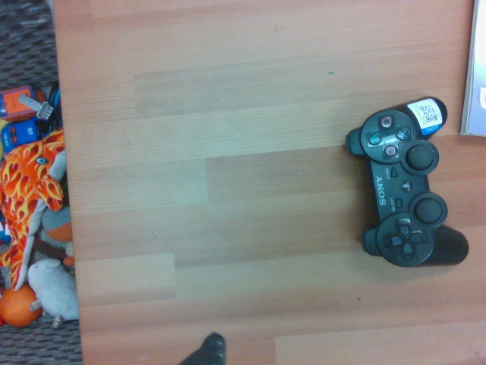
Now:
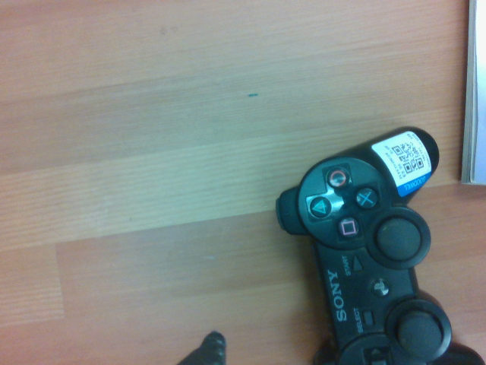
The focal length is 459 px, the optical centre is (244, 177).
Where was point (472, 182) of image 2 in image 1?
[467, 132]
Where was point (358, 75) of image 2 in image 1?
[398, 63]
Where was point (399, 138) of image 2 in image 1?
[424, 101]
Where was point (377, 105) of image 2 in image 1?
[410, 83]
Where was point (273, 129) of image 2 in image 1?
[343, 95]
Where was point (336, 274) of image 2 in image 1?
[381, 178]
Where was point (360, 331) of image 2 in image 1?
[393, 211]
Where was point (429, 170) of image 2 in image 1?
[440, 122]
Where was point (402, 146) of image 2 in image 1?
[425, 106]
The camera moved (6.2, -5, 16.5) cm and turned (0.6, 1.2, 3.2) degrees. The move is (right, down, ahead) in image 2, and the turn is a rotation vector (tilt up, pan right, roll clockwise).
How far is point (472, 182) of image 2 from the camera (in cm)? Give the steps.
In image 1: (467, 132)
Lens distortion: small
Without the rotation = (467, 132) rotated by (-0.6, -1.2, -3.2) degrees = (452, 125)
Parallax in y = 125 − 182 = -57 px
Pixels from centre = 125 − 177 = -52 px
Depth = (focal length × move down − pixels from centre × move ahead) / parallax = (459 × (-5) − (-52) × 16.5) / (-57) = (-2295 − (-858)) / (-57) = -1437 / (-57) = 25.2 cm
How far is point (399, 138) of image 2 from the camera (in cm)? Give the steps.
In image 1: (424, 101)
Lens distortion: small
Without the rotation = (424, 101) rotated by (-0.6, -1.2, -3.2) degrees = (408, 97)
Parallax in y = 97 − 138 = -41 px
Pixels from centre = 97 − 177 = -80 px
Depth = (focal length × move down − pixels from centre × move ahead) / parallax = (459 × (-5) − (-80) × 16.5) / (-41) = (-2295 − (-1320)) / (-41) = -975 / (-41) = 23.8 cm
